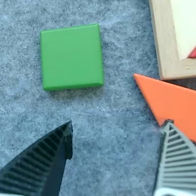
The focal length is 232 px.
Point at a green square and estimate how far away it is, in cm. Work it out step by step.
Pixel: (71, 56)
Opposite edges: (68, 27), (74, 88)
Size in the image = sqrt((74 - 68)^2 + (88 - 27)^2) = 61 px
Actual size: about 3.4 cm
Depth = focal length * actual size / size in the image = 232 * 3.4 / 61 = 12.9 cm
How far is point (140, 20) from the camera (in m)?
0.135
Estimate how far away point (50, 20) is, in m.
0.142
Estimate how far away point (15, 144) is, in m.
0.138
